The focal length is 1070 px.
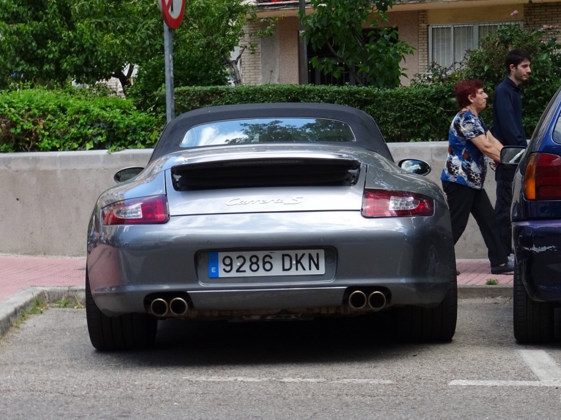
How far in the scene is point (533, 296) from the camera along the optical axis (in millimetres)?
5572

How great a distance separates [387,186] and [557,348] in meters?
1.39

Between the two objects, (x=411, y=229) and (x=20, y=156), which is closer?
(x=411, y=229)

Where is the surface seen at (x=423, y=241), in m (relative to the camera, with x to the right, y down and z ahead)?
(0.72, 0.16, 5.40)

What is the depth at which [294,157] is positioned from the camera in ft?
17.6

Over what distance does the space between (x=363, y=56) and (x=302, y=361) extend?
23.8 ft

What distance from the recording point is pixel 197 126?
21.9 ft

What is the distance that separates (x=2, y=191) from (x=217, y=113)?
4.82 m

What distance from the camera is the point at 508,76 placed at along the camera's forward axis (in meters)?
9.00

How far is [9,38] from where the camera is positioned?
28.1 m

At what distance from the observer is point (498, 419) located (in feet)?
13.9

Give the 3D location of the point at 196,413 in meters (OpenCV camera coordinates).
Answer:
(-0.35, 0.85, 4.44)

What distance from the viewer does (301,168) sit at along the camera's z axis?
5431 mm

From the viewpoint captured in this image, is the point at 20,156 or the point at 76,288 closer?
the point at 76,288

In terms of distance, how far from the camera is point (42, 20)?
28752 millimetres

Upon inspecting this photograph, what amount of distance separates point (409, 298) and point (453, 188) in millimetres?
3508

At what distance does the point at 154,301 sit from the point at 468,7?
2113 centimetres

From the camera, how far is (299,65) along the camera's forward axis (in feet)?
81.0

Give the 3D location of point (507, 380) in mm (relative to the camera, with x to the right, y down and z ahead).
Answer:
(1067, 803, 5019)

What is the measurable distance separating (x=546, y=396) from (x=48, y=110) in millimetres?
7771

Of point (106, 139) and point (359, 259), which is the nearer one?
point (359, 259)

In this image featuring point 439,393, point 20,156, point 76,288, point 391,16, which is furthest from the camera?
point 391,16

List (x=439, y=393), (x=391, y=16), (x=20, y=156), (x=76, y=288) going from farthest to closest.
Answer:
(x=391, y=16) → (x=20, y=156) → (x=76, y=288) → (x=439, y=393)
